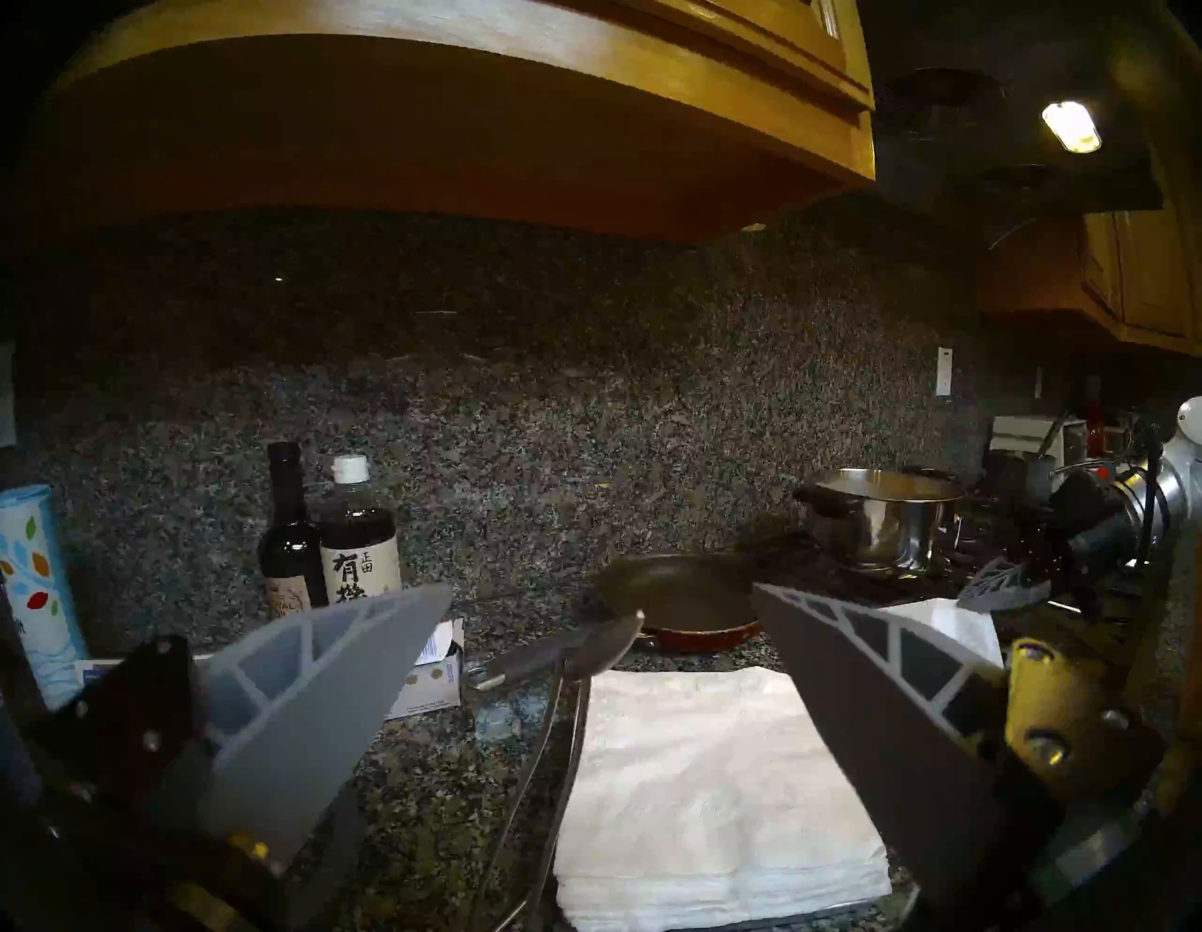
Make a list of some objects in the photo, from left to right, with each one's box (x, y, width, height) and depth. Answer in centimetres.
1. dark glass bottle: [258, 442, 70, 177], 39.1 cm
2. soy sauce bottle: [318, 455, 84, 148], 38.5 cm
3. small white box: [385, 617, 79, 103], 35.7 cm
4. frying pan: [463, 554, 297, 138], 53.0 cm
5. white paper napkin stack: [555, 668, 335, 264], 23.1 cm
6. stainless steel pot: [794, 469, 169, 103], 50.7 cm

